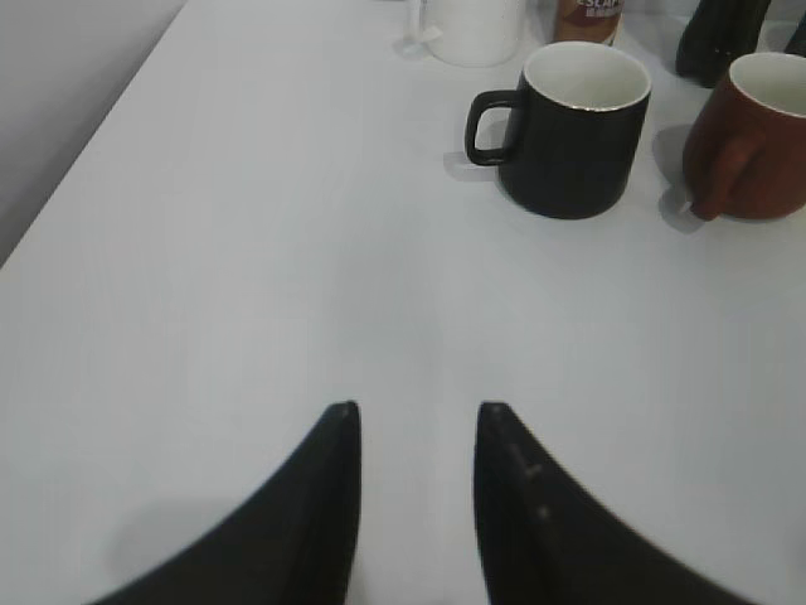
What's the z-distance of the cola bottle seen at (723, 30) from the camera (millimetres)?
Roughly 514 millimetres from the viewpoint.
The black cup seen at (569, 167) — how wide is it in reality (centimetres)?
Probably around 10.7 centimetres.
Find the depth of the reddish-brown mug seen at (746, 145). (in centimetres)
Roughly 38.1 centimetres from the viewpoint.
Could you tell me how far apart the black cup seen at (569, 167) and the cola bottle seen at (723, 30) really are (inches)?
9.4 inches or so.
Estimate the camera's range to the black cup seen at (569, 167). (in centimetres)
The black cup seen at (569, 167) sits about 39.5 centimetres away.
